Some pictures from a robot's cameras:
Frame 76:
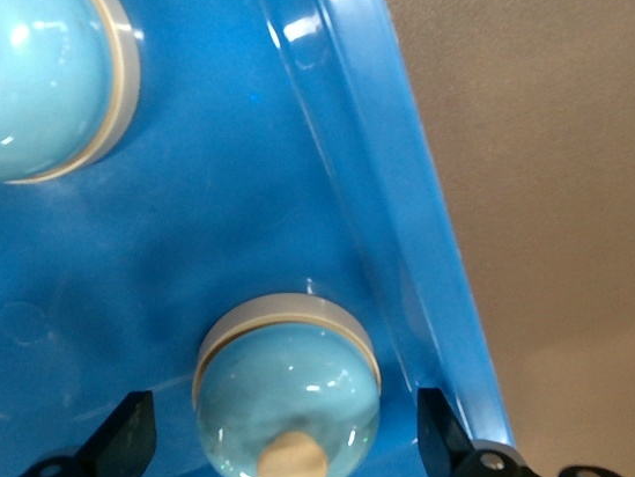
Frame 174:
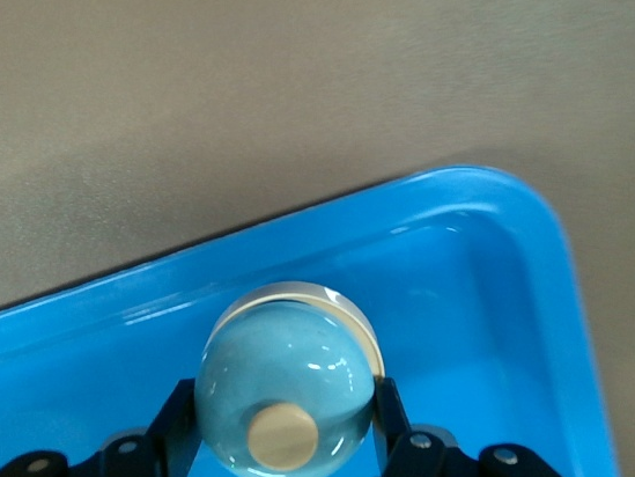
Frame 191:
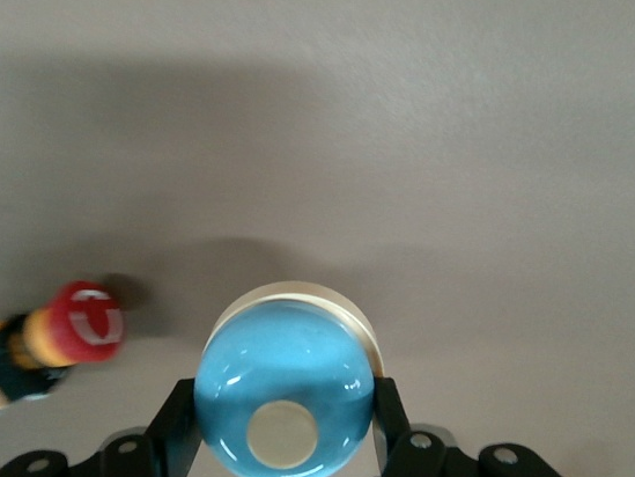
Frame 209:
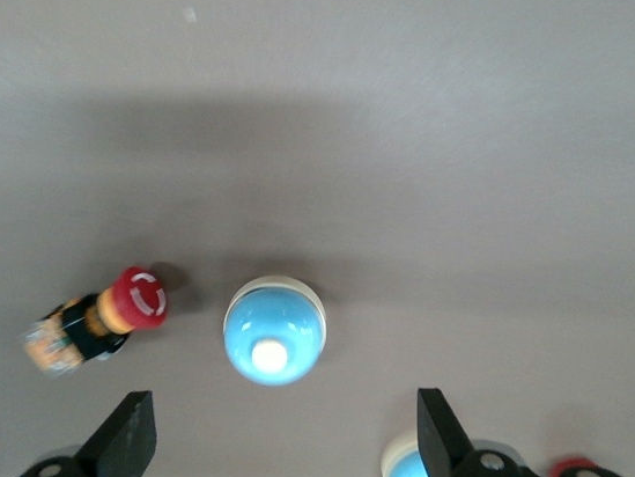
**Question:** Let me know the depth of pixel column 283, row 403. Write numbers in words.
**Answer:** thirty-one centimetres

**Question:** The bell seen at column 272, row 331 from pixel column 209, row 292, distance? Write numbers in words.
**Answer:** six centimetres

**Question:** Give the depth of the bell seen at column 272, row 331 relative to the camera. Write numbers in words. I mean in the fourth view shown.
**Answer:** twenty-five centimetres

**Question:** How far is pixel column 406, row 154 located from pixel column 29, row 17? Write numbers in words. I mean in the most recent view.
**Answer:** twenty-two centimetres

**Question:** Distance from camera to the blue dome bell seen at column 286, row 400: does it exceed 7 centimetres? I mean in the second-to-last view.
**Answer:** yes

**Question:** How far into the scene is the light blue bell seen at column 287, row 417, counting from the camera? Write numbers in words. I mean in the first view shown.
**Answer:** twelve centimetres

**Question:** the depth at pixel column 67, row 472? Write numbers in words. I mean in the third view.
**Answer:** eleven centimetres

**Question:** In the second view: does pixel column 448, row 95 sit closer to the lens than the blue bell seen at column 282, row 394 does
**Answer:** no

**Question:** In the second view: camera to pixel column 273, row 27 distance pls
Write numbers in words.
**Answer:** sixteen centimetres

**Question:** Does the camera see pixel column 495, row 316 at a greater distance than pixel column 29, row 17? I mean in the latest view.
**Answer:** yes

